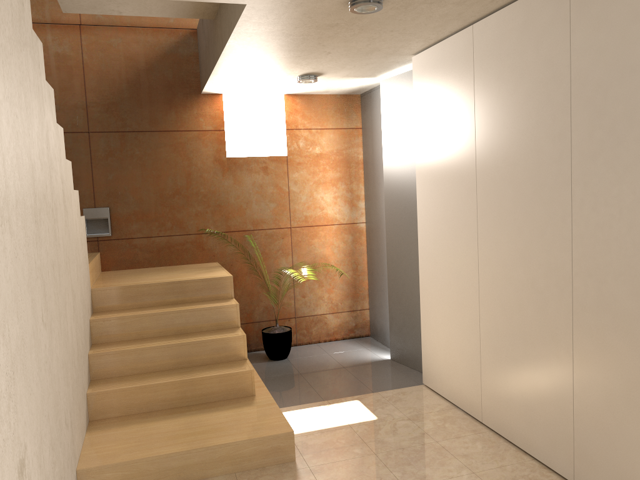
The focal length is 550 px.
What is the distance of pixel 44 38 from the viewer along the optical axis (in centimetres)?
478

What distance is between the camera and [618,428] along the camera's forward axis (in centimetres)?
248

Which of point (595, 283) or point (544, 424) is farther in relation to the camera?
point (544, 424)

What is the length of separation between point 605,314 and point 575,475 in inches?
34.6

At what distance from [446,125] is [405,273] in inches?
59.2

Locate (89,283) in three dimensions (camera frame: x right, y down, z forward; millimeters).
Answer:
(-1683, 317, 4051)

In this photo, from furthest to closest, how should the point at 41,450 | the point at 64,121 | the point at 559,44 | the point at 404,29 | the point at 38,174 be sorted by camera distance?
the point at 64,121, the point at 404,29, the point at 559,44, the point at 38,174, the point at 41,450

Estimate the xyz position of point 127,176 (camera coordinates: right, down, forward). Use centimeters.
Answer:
(-176, -58, 506)

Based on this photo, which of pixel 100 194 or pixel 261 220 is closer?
pixel 100 194

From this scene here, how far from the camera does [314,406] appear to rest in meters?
3.97

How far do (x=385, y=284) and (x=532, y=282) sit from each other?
2.48 meters

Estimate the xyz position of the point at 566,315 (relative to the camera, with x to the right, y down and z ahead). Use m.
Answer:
(1.22, 0.37, 2.74)

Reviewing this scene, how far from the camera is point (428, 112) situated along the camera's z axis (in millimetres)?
3907

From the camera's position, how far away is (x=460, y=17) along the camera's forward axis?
3.22 metres

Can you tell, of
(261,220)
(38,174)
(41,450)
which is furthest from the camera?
(261,220)

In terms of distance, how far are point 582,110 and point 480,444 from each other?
1.96 metres

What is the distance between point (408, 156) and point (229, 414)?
247 centimetres

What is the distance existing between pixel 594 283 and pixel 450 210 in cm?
130

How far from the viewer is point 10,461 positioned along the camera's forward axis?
5.44 ft

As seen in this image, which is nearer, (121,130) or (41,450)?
(41,450)

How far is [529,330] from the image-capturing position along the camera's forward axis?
9.92ft

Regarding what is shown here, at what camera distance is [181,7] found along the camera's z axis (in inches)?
146

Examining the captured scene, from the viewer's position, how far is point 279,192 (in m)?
5.49
